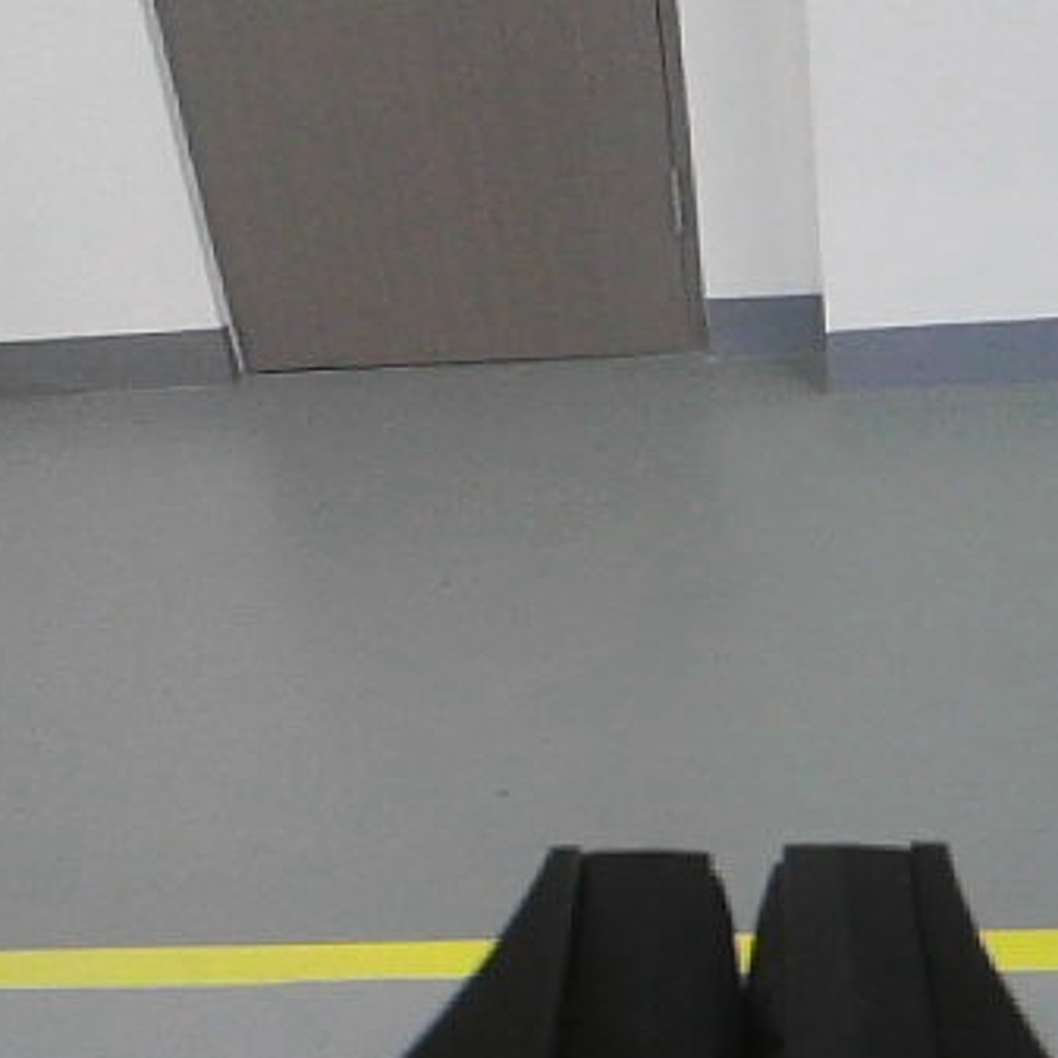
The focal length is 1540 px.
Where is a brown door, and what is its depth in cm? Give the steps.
Position in the image: (425, 111)
Endpoints: (185, 125), (684, 100)
Span in the image = √((684 − 185)² + (125 − 100)²) = 500 px
True span ≈ 87.6 cm
Distance from the camera = focal length × true span / span in the image = 1540 × 87.6 / 500 = 269.8 cm
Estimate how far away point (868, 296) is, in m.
2.50
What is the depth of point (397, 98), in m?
2.66
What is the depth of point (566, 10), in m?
2.57
